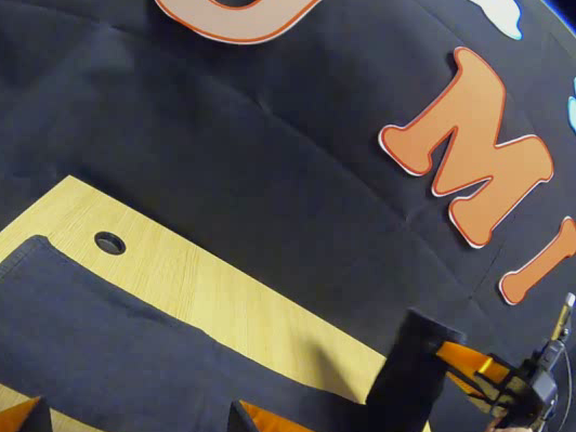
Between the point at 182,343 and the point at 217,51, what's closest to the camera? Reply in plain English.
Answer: The closer one is the point at 182,343.
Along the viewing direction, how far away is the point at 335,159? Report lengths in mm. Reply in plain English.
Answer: About 610 mm from the camera.
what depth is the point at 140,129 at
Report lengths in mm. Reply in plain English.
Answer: About 569 mm.
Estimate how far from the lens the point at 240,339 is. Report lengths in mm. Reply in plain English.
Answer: Approximately 534 mm.
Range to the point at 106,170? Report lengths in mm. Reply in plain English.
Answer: It's roughly 601 mm from the lens.
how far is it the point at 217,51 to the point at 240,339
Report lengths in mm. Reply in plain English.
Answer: Approximately 533 mm.
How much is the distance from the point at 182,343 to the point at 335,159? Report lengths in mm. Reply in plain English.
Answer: Straight line: 424 mm.
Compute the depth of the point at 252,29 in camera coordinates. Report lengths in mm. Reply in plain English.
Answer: I'd say 477 mm.
